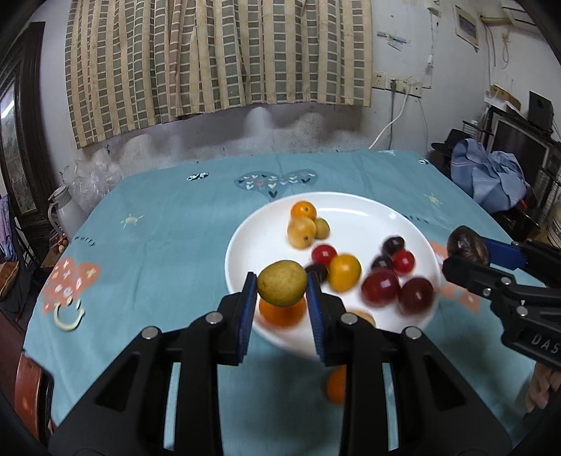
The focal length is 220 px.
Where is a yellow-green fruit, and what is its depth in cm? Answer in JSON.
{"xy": [281, 284], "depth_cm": 10.8}
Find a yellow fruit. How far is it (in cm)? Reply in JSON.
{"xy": [301, 230], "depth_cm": 26.4}
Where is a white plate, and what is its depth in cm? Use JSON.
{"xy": [361, 222], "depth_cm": 30.8}
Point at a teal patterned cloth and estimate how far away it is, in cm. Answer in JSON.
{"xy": [153, 244], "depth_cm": 29.1}
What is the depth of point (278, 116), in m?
0.891
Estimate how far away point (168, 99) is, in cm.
62.1
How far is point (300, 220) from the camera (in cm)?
26.9
